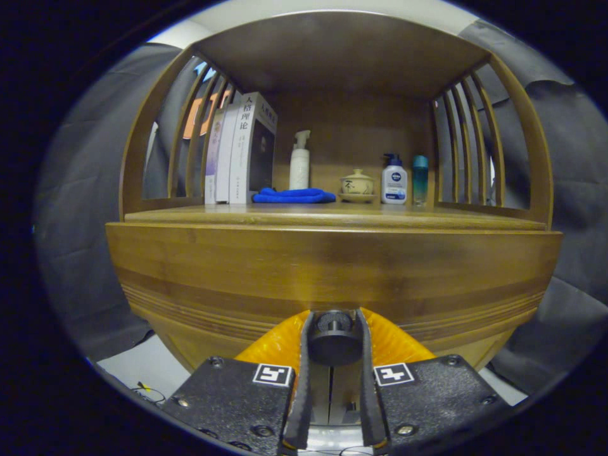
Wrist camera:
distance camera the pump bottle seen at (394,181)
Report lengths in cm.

50.6 cm

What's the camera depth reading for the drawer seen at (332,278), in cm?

14.3 cm

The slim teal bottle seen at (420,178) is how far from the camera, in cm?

50.8 cm

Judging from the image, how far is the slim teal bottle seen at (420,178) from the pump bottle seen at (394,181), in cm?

9.1 cm

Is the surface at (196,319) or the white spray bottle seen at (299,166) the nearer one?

the surface at (196,319)

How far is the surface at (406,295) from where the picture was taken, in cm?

13.7 cm

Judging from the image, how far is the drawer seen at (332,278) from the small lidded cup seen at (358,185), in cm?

41.7 cm

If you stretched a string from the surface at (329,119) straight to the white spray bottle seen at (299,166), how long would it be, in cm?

23.3 cm

